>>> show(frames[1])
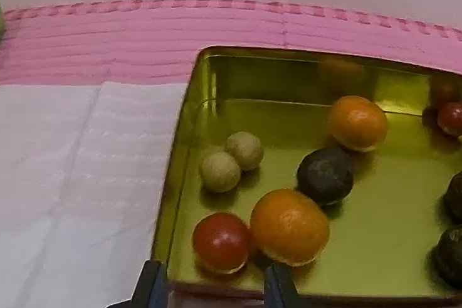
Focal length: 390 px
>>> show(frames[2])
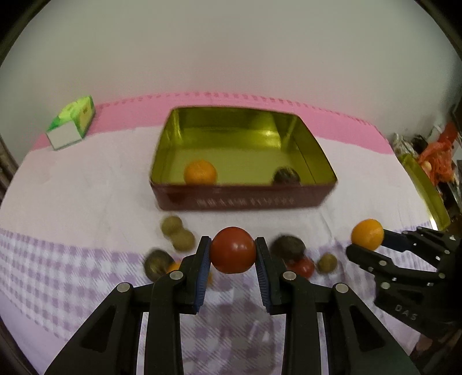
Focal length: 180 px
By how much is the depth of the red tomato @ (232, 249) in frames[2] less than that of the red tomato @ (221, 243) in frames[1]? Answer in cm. 8.7cm
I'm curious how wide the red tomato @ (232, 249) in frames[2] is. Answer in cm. 2.9cm
